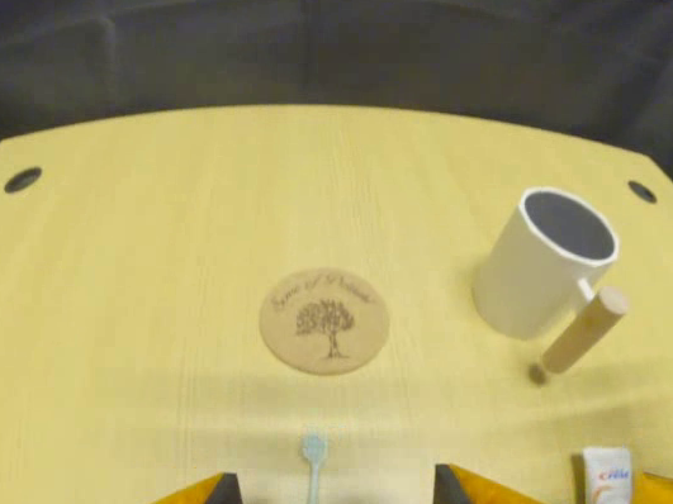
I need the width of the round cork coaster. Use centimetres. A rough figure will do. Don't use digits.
ten centimetres

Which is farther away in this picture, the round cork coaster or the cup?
the round cork coaster

